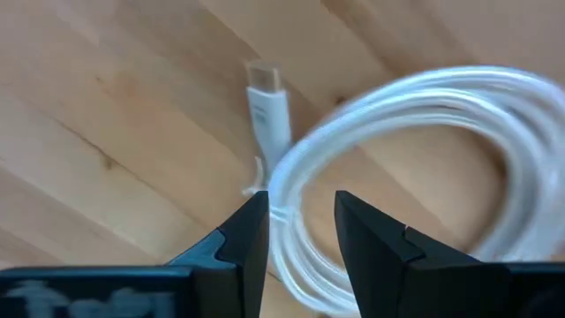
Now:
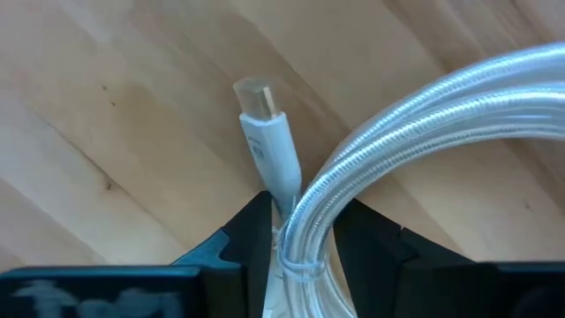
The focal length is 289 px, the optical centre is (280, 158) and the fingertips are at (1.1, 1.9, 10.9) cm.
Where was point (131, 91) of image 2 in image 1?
[122, 80]
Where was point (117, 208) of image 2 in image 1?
[118, 184]
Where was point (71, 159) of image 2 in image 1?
[72, 145]
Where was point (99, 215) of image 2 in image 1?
[102, 192]
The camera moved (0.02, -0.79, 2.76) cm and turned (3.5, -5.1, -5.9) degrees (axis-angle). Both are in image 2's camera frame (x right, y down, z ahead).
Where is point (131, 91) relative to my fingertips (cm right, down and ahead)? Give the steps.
Same point in image 1: (122, 80)
Lens distortion: small
Corrected for the turn = (122, 80) rotated by (-3.5, 5.1, 5.9) degrees = (163, 88)
Parallax in x = 163 − 131 = 32 px
Pixels from centre = 163 − 280 = -117 px
Depth = (focal length × move right − pixels from centre × move ahead) ÷ parallax = (289 × 0.02 − (-117) × 2.76) ÷ 32 = (5.78 − (-322.92)) ÷ 32 = 328.7 ÷ 32 = 10.3 cm
Right of the camera = (x − centre x) × depth ÷ focal length = (131 − 280) × 10.3 ÷ 289 = -5.3 cm
Down from the camera = (y − centre y) × depth ÷ focal length = (91 − 158) × 10.3 ÷ 289 = -2.4 cm
From the fingertips = (right, down, depth) − fingertips = (-5.3, -2.4, 10.3) − (1.1, 1.9, 10.9) = (-6.4, -4.3, -0.6) cm
Between the fingers? no
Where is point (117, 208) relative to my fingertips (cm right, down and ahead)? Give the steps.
Same point in image 1: (118, 184)
Lens distortion: small
Corrected for the turn = (118, 184) rotated by (-3.5, 5.1, 5.9) degrees = (147, 185)
Parallax in x = 147 − 117 = 30 px
Pixels from centre = 147 − 280 = -133 px
Depth = (focal length × move right − pixels from centre × move ahead) ÷ parallax = (289 × 0.02 − (-133) × 2.76) ÷ 30 = (5.78 − (-367.08)) ÷ 30 = 372.86 ÷ 30 = 12.4 cm
Right of the camera = (x − centre x) × depth ÷ focal length = (117 − 280) × 12.4 ÷ 289 = -7.0 cm
Down from the camera = (y − centre y) × depth ÷ focal length = (208 − 158) × 12.4 ÷ 289 = 2.1 cm
From the fingertips = (right, down, depth) − fingertips = (-7.0, 2.1, 12.4) − (1.1, 1.9, 10.9) = (-8.1, 0.2, 1.5) cm
Between the fingers? no
